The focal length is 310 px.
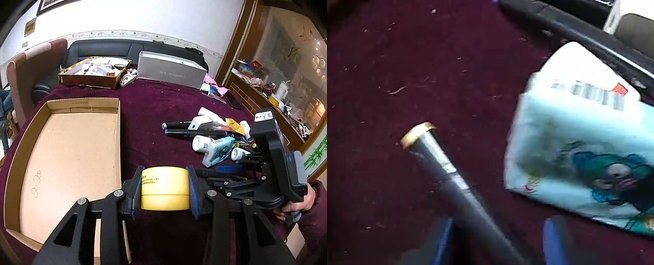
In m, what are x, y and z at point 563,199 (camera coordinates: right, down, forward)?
(0.028, 0.026, 0.115)

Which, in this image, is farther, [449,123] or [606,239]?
[449,123]

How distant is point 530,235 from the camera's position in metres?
0.12

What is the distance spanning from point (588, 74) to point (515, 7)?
0.240 feet

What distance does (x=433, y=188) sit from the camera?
130mm

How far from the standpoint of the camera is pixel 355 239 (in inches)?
4.70

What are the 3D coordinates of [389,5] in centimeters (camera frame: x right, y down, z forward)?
(-6.5, -8.2, 17.8)

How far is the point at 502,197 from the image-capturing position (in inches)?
5.05

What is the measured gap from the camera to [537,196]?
0.393ft

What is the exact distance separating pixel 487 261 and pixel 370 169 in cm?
6.6

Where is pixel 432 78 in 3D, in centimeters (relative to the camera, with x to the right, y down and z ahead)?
(-3.0, -2.8, 15.3)

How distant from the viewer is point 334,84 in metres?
0.15

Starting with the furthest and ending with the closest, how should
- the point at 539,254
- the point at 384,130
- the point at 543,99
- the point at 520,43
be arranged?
the point at 520,43, the point at 384,130, the point at 539,254, the point at 543,99

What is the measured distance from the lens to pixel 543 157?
0.10m

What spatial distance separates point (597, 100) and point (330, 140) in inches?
4.83

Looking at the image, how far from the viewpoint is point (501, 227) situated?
115 mm

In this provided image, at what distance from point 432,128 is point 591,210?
3.04 inches

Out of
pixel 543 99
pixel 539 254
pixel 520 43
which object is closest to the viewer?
pixel 543 99

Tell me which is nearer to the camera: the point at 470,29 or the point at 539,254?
the point at 539,254

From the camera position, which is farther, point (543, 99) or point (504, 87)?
point (504, 87)

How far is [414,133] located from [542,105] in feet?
0.22

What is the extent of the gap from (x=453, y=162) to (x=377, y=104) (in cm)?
5.2

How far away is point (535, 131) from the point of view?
9.6 cm
